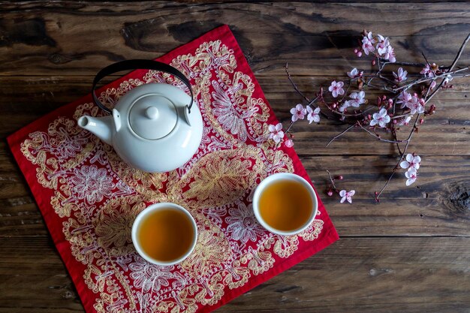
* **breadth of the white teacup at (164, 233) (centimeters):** 8.1
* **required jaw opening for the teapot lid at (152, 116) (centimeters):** 5.4
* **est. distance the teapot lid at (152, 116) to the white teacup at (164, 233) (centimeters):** 16.8
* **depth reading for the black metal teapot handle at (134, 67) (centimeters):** 70.0
